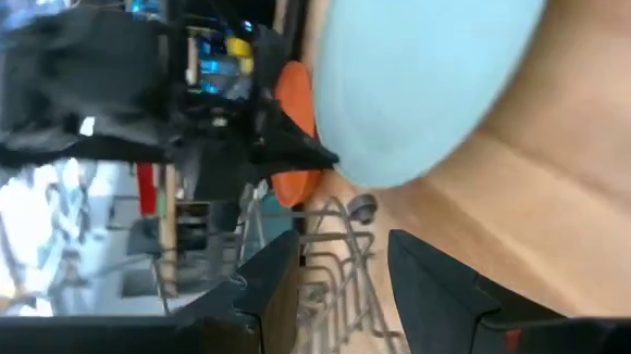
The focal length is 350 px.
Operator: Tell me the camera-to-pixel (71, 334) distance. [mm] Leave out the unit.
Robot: 34
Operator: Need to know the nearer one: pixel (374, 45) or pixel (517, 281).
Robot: pixel (517, 281)
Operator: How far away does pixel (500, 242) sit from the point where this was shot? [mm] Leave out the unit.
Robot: 207
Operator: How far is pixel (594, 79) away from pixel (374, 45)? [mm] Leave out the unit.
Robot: 218
